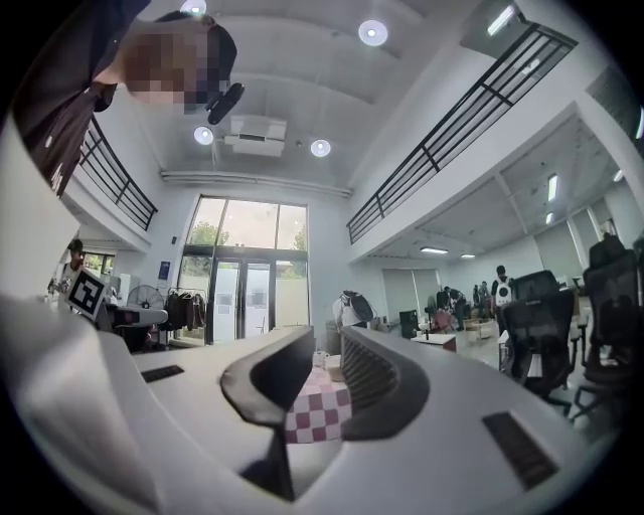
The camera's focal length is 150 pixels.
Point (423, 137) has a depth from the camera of 2.13 m.
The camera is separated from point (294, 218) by 4.74 m.
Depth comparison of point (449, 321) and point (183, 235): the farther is point (449, 321).
